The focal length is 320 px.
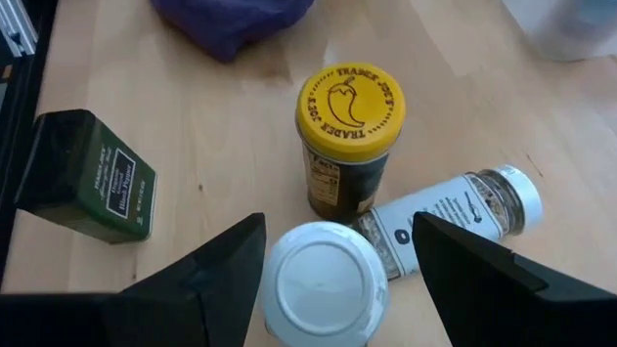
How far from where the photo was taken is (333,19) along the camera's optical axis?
1.075 ft

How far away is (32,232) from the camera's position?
0.247 m

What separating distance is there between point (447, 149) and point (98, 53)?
352mm

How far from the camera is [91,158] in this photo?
18.4 cm

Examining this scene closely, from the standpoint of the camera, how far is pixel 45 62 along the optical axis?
1.050 feet

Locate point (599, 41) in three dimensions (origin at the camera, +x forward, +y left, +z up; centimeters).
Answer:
(26.8, -25.2, 11.4)

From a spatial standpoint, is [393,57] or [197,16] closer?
[197,16]

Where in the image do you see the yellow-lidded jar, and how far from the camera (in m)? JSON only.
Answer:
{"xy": [350, 139], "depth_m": 0.133}

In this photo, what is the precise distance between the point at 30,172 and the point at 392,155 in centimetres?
23.2

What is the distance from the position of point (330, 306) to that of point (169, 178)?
0.194 metres

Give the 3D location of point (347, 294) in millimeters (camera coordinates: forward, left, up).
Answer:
(110, -14, -42)

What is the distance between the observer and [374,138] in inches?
5.23

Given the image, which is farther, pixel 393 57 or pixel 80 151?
pixel 393 57

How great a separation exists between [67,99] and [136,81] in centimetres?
6.5

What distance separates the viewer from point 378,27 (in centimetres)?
31.8

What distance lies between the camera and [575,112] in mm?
262

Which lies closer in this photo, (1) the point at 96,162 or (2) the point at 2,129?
(1) the point at 96,162

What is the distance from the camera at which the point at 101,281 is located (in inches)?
8.90
